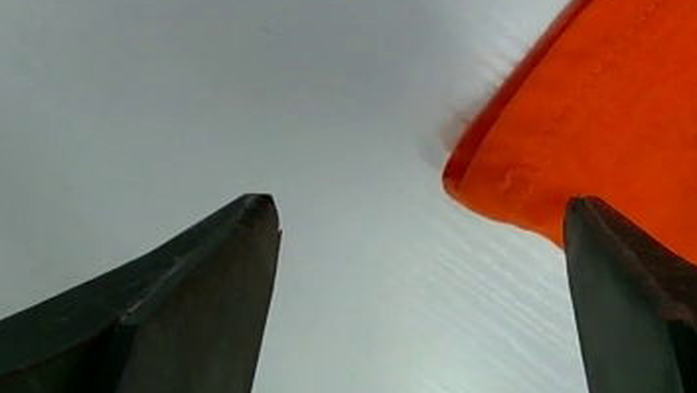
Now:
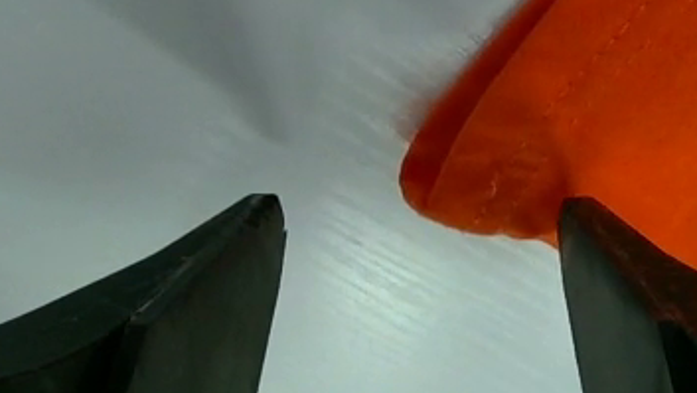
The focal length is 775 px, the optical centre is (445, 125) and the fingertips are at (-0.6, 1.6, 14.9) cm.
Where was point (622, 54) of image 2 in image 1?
[599, 87]
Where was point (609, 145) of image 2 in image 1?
[593, 156]
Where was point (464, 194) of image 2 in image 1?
[487, 182]
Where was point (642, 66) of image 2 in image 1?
[614, 97]
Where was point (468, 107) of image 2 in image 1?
[491, 121]
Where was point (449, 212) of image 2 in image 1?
[474, 196]
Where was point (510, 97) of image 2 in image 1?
[520, 114]
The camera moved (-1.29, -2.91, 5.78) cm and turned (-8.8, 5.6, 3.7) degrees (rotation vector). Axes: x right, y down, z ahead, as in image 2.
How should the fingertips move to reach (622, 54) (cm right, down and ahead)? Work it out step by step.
Same point in image 1: (599, 87)
Lens distortion: small
Without the rotation = (599, 87) rotated by (8.8, -5.6, -3.7) degrees = (517, -40)
Shift in x = 517 - 622 = -105 px
Pixels from centre = 517 - 445 = 72 px
Depth = (focal length * move right - pixels from centre * move ahead) / shift = (775 * (-1.29) - 72 * 5.78) / (-105) = (-999.75 - 416.16) / (-105) = -1415.91 / (-105) = 13.5 cm
Right of the camera = (x - centre x) * depth / focal length = (622 - 445) * 13.5 / 775 = 3.1 cm
Down from the camera = (y - centre y) * depth / focal length = (54 - 125) * 13.5 / 775 = -1.2 cm
From the fingertips = (right, down, depth) - fingertips = (3.1, -1.2, 13.5) - (-0.6, 1.6, 14.9) = (3.7, -2.8, -1.4) cm
Is that point where the fingertips would close? no
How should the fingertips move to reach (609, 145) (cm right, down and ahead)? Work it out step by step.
Same point in image 1: (593, 156)
Lens distortion: small
Without the rotation = (593, 156) rotated by (8.8, -5.6, -3.7) degrees = (514, 30)
Shift in y = 30 - 145 = -115 px
Pixels from centre = 30 - 125 = -95 px
Depth = (focal length * move down - pixels from centre * move ahead) / shift = (775 * (-2.91) - (-95) * 5.78) / (-115) = (-2255.25 - (-549.1)) / (-115) = -1706.15 / (-115) = 14.8 cm
Right of the camera = (x - centre x) * depth / focal length = (609 - 445) * 14.8 / 775 = 3.1 cm
Down from the camera = (y - centre y) * depth / focal length = (145 - 125) * 14.8 / 775 = 0.4 cm
From the fingertips = (right, down, depth) - fingertips = (3.1, 0.4, 14.8) - (-0.6, 1.6, 14.9) = (3.7, -1.2, -0.1) cm
Is that point where the fingertips would close? maybe
